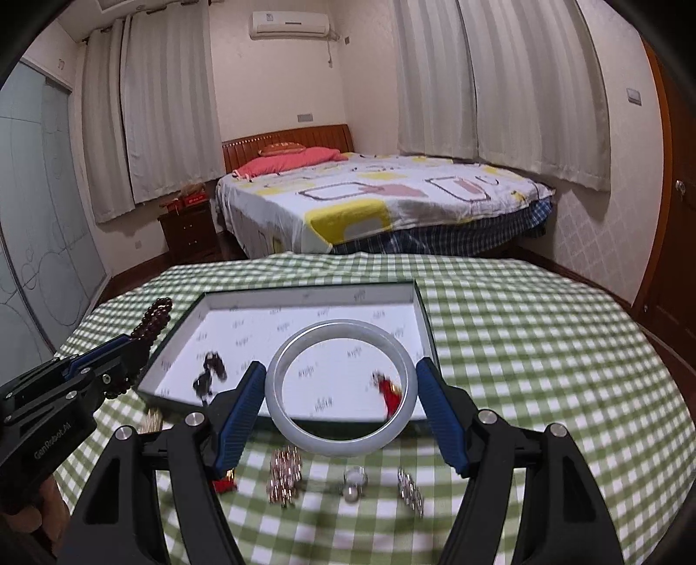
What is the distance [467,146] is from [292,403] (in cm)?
183.6

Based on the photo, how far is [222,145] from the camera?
6.397 feet

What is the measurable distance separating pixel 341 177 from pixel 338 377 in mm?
969

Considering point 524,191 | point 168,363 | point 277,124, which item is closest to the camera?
point 168,363

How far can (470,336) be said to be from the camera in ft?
0.98

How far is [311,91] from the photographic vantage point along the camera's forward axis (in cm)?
219.7

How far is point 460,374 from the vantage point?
0.25m

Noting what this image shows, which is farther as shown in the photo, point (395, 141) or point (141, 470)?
point (395, 141)

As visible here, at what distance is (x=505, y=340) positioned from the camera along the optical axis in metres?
0.28

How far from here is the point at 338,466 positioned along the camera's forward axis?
18.9 centimetres

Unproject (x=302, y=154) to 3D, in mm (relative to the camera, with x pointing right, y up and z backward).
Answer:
(-306, 1227, -2023)

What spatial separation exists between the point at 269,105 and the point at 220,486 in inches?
113.61

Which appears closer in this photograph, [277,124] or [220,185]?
[220,185]

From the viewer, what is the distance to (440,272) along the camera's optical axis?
0.48m

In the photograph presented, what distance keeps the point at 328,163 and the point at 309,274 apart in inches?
74.30

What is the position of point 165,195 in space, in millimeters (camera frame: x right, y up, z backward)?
(-1572, 942, -1928)

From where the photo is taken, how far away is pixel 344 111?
8.081ft

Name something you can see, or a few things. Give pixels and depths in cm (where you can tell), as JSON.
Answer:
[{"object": "small red tasselled charm", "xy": [386, 389], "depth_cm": 24.2}, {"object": "shallow open box", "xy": [313, 296], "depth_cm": 37.9}, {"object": "silver ring", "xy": [355, 480]}, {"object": "metallic beaded bracelet", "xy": [285, 476]}, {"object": "bed", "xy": [383, 195], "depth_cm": 68.4}]
